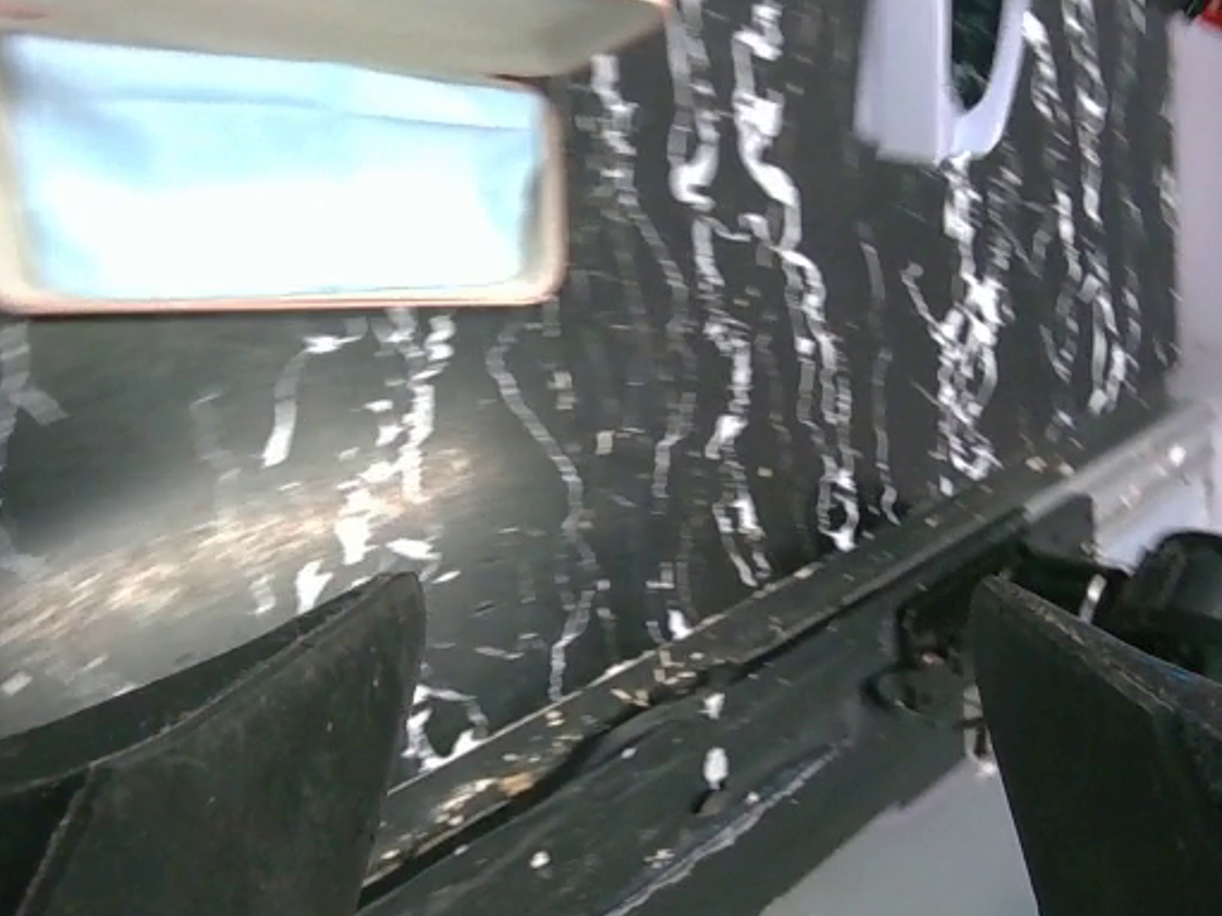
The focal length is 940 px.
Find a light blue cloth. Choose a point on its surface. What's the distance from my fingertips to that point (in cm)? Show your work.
Where the fingertips would meet: pixel (695, 598), depth ≈ 14.9 cm
Light blue cloth: pixel (180, 175), depth ≈ 24.2 cm
Forward = object depth - fingertip depth = 24.2 - 14.9 = 9.3 cm
Right of the fingertips ≈ -13.6 cm
Down from the fingertips ≈ -9.9 cm
Total distance = sqrt(forward^2 + right^2 + down^2) = sqrt(9.3^2 + (-13.6)^2 + (-9.9)^2) = 19.2 cm
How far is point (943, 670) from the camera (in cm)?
51.2
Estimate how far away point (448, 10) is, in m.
0.238
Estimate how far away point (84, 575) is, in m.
0.247
